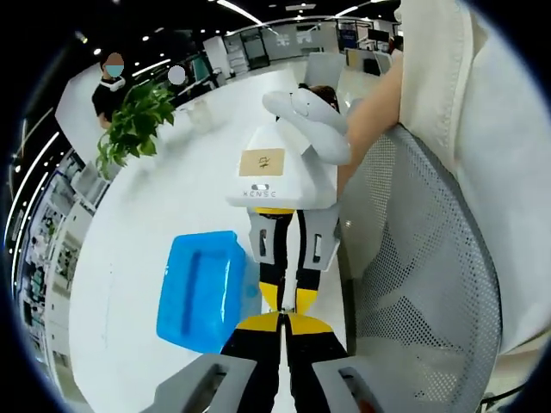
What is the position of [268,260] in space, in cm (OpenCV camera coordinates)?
(-1.7, 3.5, 17.4)

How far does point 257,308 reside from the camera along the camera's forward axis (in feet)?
0.762

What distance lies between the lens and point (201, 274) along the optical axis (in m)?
0.273

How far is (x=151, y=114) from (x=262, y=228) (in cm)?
59.9

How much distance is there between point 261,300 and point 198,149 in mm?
525

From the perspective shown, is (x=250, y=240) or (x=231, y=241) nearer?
(x=250, y=240)

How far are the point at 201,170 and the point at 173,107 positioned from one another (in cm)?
35.3

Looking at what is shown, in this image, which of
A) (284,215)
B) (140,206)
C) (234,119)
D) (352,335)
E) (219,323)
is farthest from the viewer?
(234,119)

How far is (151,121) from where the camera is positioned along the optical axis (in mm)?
411

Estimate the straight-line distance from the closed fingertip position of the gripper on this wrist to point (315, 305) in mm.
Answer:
120

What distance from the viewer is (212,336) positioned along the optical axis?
21.3 centimetres

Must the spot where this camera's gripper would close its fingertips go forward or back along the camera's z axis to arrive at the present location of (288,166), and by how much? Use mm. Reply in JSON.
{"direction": "back", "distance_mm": 29}

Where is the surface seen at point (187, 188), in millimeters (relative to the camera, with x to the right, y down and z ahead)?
(-255, -95, 416)

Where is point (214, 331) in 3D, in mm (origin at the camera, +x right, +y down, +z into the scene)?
(-103, 157, 218)

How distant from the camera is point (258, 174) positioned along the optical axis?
0.292 feet

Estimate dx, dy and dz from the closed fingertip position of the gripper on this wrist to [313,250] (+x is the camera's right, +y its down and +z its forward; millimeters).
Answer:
(22, -35, 44)

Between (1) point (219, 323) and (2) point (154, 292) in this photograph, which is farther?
(2) point (154, 292)

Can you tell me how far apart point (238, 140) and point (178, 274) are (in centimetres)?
40.6

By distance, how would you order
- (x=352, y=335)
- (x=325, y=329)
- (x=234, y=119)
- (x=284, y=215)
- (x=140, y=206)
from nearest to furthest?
(x=325, y=329), (x=284, y=215), (x=352, y=335), (x=140, y=206), (x=234, y=119)

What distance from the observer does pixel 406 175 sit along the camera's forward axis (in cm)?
18.3

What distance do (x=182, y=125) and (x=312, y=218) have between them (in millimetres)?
1009

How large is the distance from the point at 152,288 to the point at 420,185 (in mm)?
472

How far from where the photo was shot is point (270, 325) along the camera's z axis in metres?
0.083

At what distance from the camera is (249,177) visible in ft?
0.297

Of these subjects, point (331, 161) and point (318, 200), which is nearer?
point (331, 161)

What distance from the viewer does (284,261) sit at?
0.612ft

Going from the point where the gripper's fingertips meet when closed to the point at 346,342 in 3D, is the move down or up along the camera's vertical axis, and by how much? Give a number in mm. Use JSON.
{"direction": "down", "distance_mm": 103}
